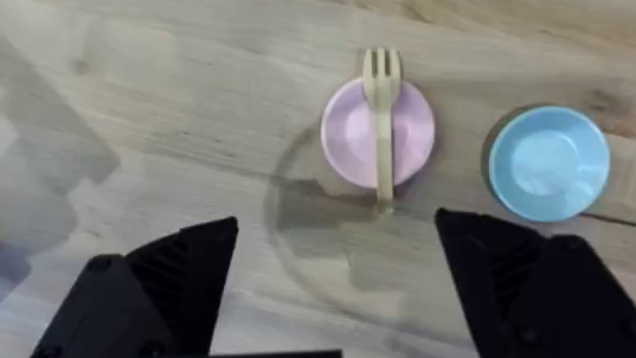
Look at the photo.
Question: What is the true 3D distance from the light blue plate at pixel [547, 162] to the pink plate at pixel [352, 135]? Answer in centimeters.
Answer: 13.7 centimeters

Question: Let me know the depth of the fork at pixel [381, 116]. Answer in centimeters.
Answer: 30.4 centimeters

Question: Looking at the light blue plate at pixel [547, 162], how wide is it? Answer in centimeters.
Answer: 8.3 centimeters

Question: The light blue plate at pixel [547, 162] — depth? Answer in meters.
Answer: 0.299 meters

